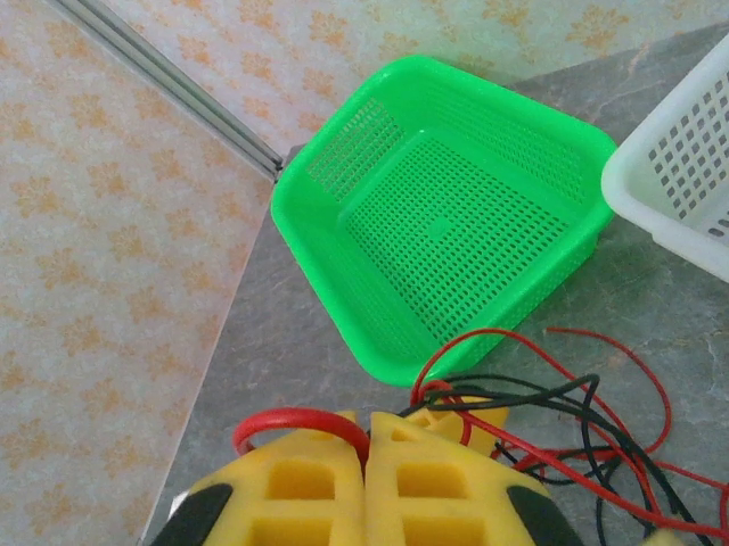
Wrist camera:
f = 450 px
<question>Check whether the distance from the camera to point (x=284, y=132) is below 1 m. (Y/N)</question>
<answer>Y</answer>
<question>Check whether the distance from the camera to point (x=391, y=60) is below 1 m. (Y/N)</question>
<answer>Y</answer>
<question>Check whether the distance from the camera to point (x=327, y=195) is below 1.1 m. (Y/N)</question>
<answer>Y</answer>
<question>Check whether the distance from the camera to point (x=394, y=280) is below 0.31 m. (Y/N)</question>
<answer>N</answer>
